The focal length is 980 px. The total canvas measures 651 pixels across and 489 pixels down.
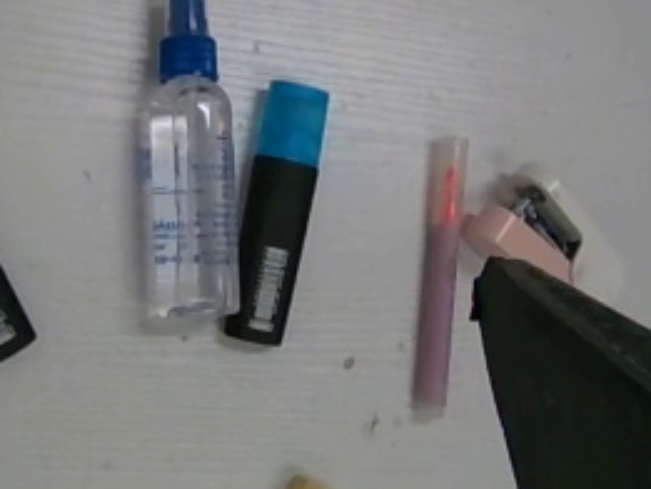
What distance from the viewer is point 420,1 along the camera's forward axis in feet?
1.417

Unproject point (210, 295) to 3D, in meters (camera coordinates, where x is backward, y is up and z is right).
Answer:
(-0.364, -0.019, -0.043)

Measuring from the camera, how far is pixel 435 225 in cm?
42.7

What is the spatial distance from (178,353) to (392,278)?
0.320 ft

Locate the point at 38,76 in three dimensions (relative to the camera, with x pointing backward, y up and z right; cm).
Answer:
(-36.6, 6.5, -11.1)

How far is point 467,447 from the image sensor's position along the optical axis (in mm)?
430

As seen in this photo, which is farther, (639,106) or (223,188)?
(639,106)

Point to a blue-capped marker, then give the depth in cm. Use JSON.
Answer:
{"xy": [280, 208], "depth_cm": 38.7}

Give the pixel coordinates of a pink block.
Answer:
(510, 238)

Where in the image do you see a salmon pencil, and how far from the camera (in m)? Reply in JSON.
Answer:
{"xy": [437, 270], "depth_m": 0.425}

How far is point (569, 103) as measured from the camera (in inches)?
18.09

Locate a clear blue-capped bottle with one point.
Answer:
(188, 183)

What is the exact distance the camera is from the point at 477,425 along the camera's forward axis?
0.432 meters

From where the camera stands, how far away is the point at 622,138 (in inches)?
18.48

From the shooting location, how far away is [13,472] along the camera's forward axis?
0.356 metres

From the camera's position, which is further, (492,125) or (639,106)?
(639,106)

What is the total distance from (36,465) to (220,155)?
0.134 meters

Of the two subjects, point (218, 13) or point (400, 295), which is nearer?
point (218, 13)

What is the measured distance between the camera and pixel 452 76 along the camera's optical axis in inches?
17.17

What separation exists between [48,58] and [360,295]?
16.0cm

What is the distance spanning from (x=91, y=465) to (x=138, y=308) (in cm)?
6.1
